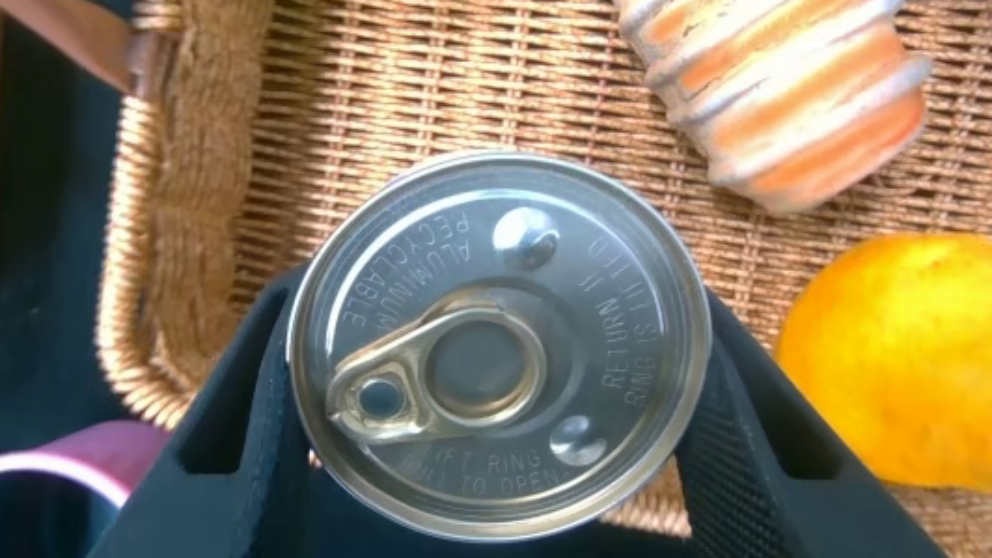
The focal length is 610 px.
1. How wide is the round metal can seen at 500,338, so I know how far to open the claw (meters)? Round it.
It measures about 0.07 meters.
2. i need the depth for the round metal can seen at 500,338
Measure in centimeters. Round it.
I'd estimate 10 centimeters.
